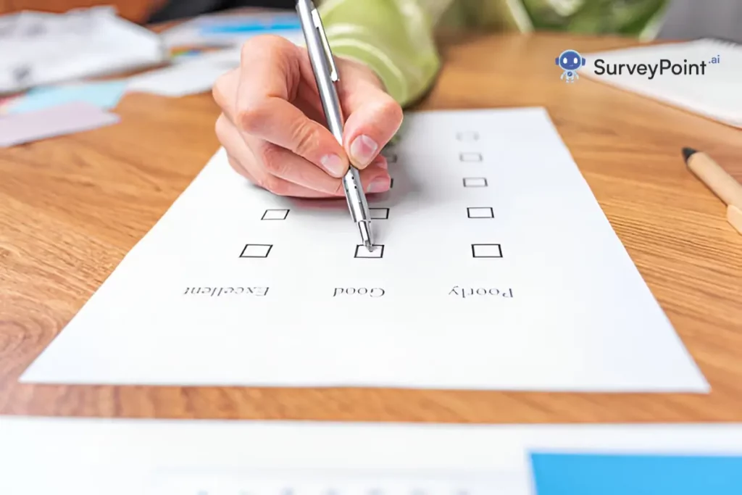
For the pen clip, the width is 0.3 centimetres.
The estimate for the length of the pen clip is 3.5 centimetres.
